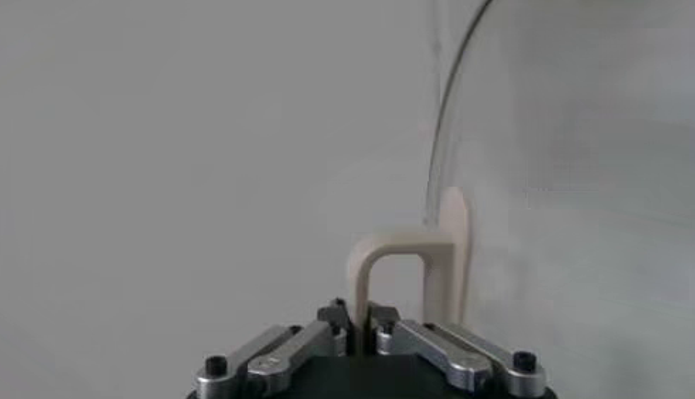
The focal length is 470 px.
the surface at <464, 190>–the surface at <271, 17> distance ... 28.5 centimeters
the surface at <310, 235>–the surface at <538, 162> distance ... 30.9 centimeters
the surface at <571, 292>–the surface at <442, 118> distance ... 27.8 centimeters
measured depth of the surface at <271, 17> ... 51.5 centimeters
